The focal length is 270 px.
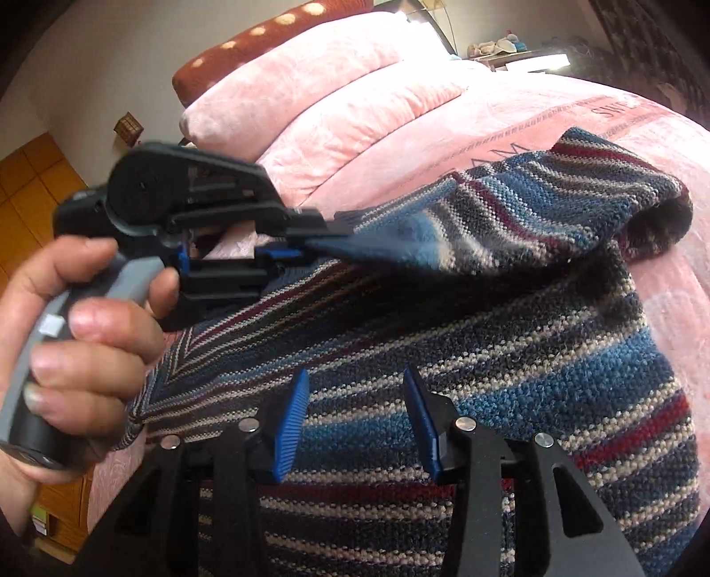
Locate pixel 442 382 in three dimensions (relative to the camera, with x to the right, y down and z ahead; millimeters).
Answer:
(47, 42, 135)

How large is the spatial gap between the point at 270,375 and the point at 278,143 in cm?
46.4

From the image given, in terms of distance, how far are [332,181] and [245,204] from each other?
0.41 meters

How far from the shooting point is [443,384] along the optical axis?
135 mm

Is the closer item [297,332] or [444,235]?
[444,235]

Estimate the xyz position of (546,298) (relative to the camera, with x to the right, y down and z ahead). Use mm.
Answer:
(104, -2, 122)

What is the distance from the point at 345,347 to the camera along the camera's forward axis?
0.20 meters

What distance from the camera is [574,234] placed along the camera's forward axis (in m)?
0.10

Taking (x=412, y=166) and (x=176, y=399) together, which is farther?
(x=412, y=166)

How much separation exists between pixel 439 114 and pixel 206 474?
65.5 centimetres

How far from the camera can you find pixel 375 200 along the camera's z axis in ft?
1.13

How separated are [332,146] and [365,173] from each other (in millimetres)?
114

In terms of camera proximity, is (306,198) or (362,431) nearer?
(362,431)

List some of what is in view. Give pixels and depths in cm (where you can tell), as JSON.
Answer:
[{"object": "red dotted cushion", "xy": [266, 35]}, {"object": "pink bedspread", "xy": [532, 110], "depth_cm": 29.2}, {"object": "wooden cabinet", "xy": [31, 191]}]

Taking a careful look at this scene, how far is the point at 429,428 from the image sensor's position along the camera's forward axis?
0.07 meters

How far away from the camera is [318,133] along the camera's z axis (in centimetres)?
45.2

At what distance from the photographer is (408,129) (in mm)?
486

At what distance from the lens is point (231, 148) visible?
1.454 feet
